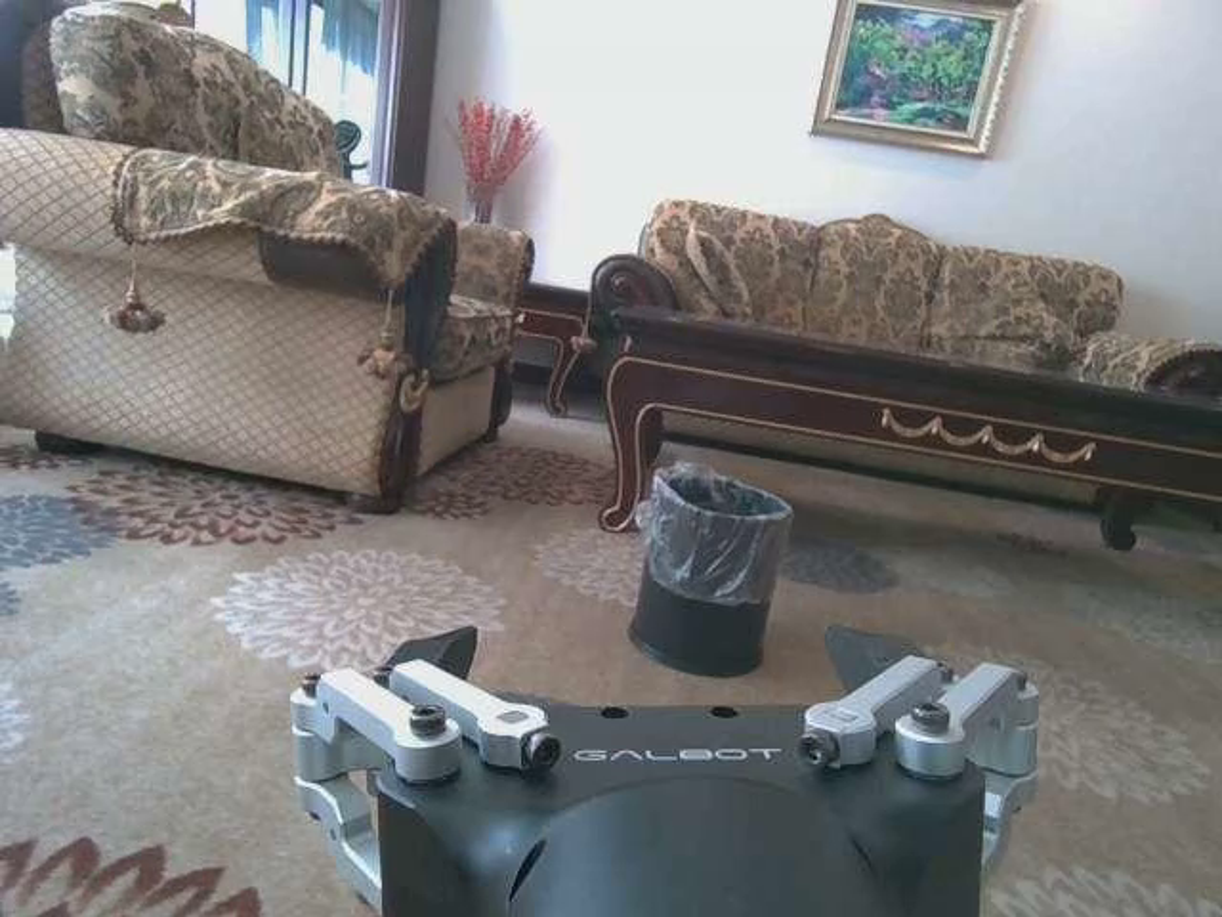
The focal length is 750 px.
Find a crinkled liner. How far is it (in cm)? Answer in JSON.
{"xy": [715, 530], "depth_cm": 111.2}
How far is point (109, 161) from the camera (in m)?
1.393
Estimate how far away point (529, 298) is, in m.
2.922
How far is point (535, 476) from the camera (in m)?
2.142
